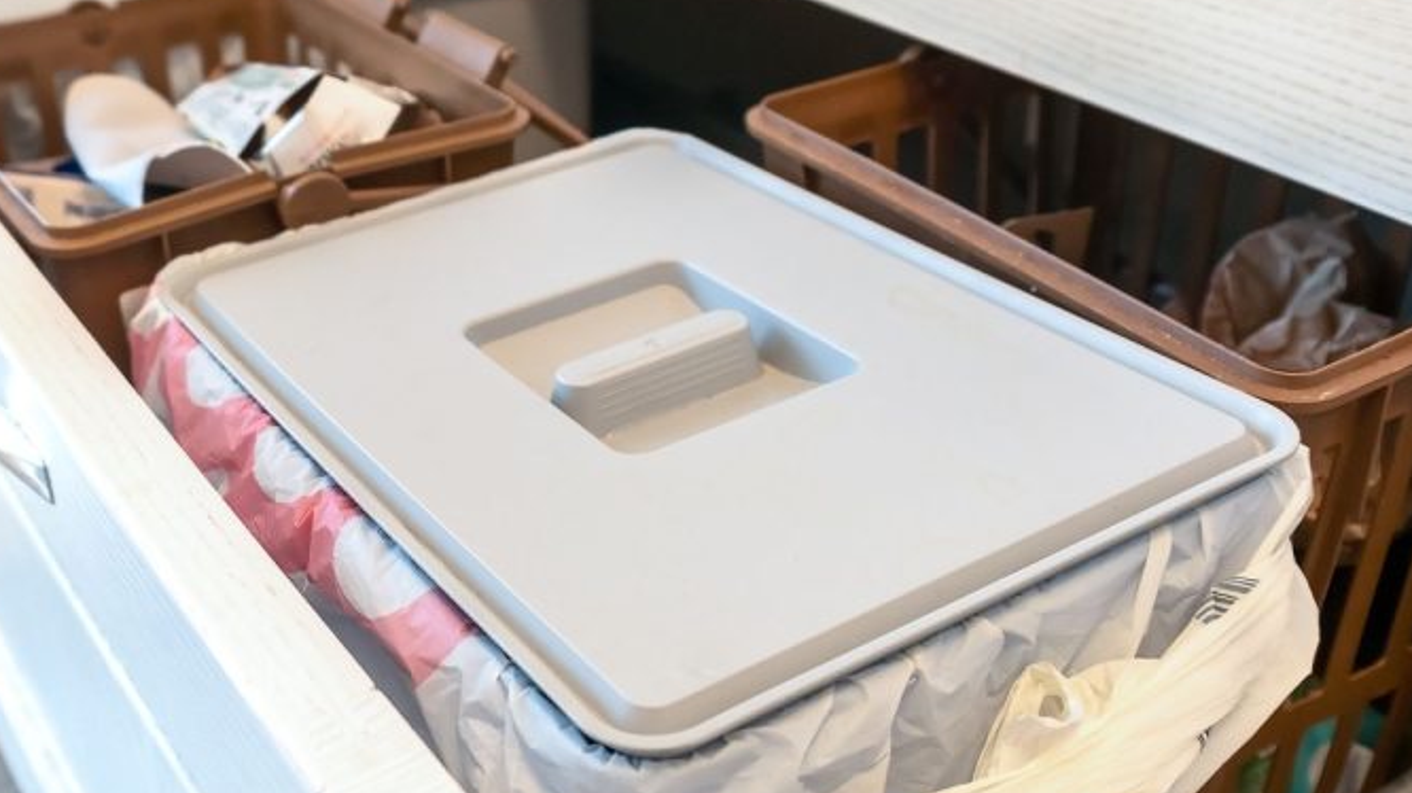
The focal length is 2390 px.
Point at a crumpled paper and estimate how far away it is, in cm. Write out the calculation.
Position in the image: (1292, 295)
Edge pixels: (1198, 308), (1364, 285)
Apparent size = √((1364 − 1198)² + (308 − 285)²) = 168 px
Actual size ≈ 6.4 cm
Depth = focal length × actual size / apparent size = 2390 × 6.4 / 168 = 91.0 cm
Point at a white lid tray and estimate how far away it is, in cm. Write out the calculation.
Position in the image: (702, 427)
Edge pixels: (172, 306), (1275, 461)
Apparent size = √((1275 − 172)² + (461 − 306)²) = 1114 px
Actual size ≈ 34.7 cm
Depth = focal length × actual size / apparent size = 2390 × 34.7 / 1114 = 74.4 cm
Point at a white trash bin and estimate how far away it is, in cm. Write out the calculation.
Position in the image: (747, 539)
Edge pixels: (140, 314), (1251, 730)
Apparent size = √((1251 − 140)² + (730 − 314)²) = 1186 px
Actual size ≈ 35.1 cm
Depth = focal length × actual size / apparent size = 2390 × 35.1 / 1186 = 70.7 cm
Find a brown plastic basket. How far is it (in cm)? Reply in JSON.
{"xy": [174, 56], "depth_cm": 113.8}
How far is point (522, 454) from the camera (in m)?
0.732
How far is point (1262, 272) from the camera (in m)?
0.931
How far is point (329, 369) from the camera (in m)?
0.787
